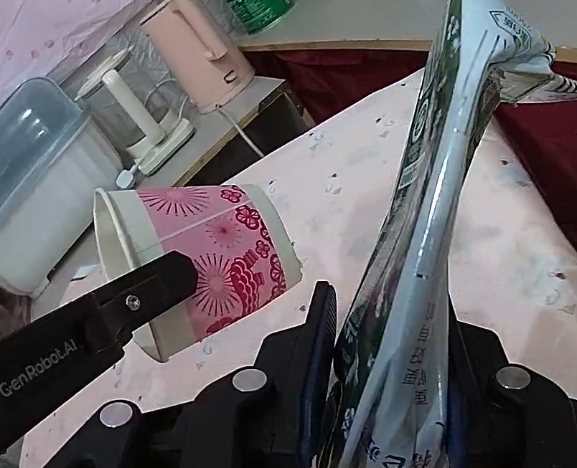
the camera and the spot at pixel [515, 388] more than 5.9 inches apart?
no
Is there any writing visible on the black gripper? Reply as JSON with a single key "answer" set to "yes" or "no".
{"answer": "yes"}
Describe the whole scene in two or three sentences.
A black gripper is seen close up over a pale, floral-patterned surface, with a crinkled, shiny plastic wrapper standing up between its jaws. A pink and white patterned paper cup is on the left, tilted on its side in the picture. Behind it are a pink jug-like container, a white stand with an upright post and a clear container with a bluish lid, with dark red fabric farther back.
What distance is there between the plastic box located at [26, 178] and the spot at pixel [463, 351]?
approx. 33 inches
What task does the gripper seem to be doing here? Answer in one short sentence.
It seems to be handling a crinkled plastic wrapper or bag, perhaps to move it or clear it from the table.
